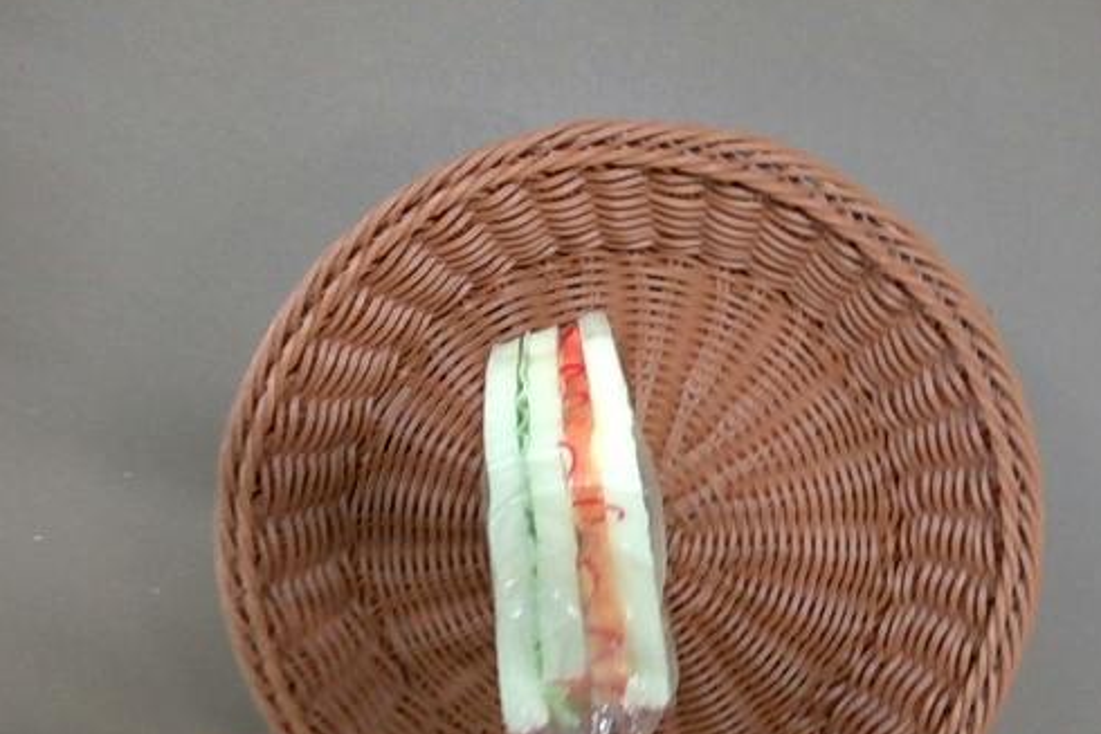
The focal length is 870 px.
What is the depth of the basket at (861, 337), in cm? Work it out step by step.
Real size ≈ 29.0 cm
Opposite edges: (273, 724), (985, 319)
Apparent size = √((985 - 273)² + (724 - 319)²) = 819 px
Depth = focal length · real size / apparent size = 870 · 29.0 / 819 = 30.8 cm
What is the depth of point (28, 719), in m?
0.38
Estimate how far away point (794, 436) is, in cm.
34.1
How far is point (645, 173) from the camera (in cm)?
29.7
